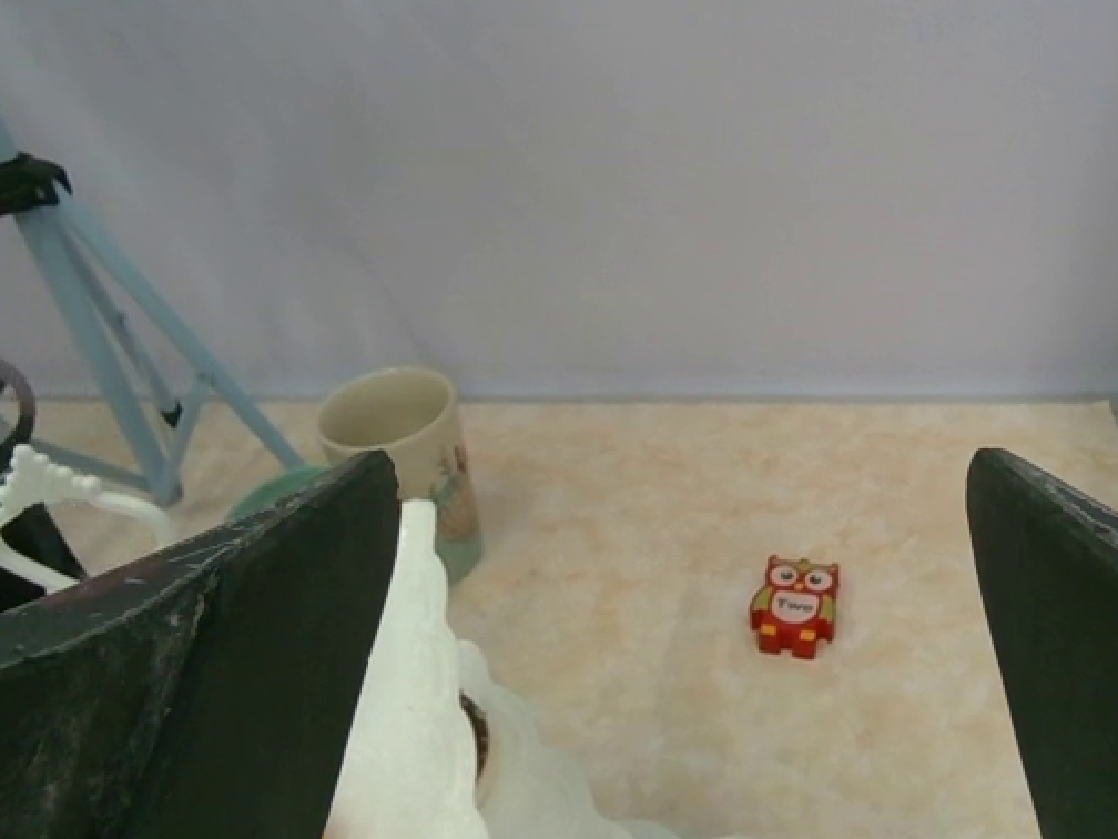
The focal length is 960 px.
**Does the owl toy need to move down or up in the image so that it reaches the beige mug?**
up

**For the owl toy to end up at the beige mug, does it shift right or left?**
left

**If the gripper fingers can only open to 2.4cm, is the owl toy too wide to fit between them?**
Yep.

